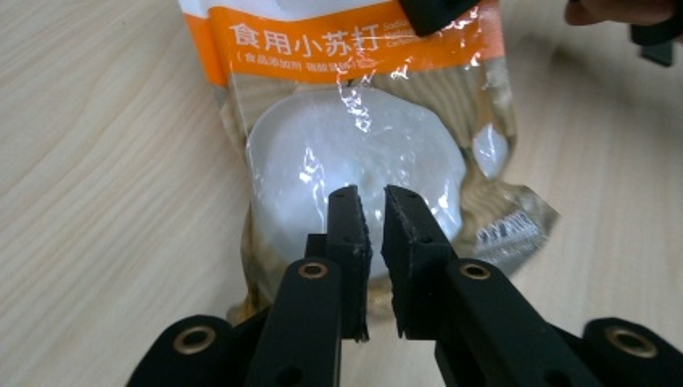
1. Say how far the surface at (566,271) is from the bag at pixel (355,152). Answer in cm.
11.5
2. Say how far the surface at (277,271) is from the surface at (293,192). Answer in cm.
2.9
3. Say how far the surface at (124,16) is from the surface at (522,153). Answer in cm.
24.1
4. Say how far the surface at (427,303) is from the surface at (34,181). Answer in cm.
17.6
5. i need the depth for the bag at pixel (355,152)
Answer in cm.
14.2
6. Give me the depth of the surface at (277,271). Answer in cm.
12.3
